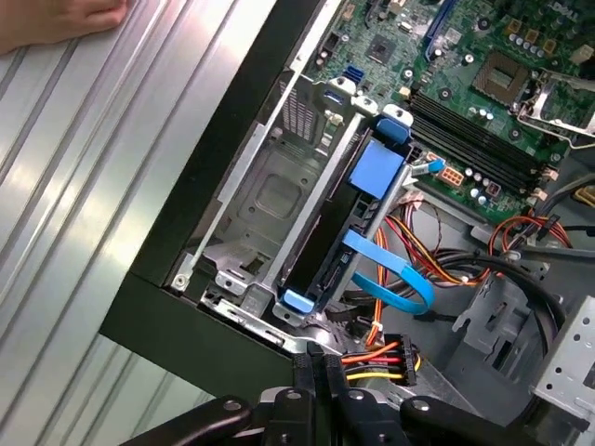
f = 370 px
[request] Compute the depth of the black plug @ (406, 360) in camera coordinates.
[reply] 17.3 centimeters from the camera.
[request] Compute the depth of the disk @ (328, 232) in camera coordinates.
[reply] 20.2 centimeters from the camera.
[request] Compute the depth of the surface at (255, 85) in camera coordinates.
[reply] 18.1 centimeters from the camera.
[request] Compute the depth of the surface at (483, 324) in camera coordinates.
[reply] 29.7 centimeters from the camera.
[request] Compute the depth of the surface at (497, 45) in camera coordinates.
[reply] 33.6 centimeters from the camera.
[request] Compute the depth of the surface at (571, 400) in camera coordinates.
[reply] 19.4 centimeters from the camera.
